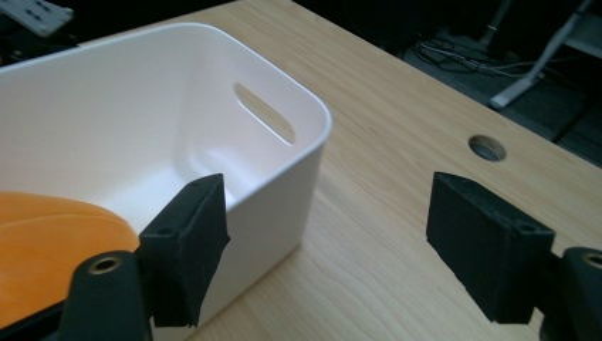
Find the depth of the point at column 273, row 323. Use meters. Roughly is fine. 0.26 m
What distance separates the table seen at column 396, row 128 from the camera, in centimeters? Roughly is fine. 42 cm
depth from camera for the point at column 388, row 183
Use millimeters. 357 mm
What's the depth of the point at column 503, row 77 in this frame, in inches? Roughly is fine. 71 in
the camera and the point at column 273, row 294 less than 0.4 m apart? yes
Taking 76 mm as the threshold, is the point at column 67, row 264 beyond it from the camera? yes
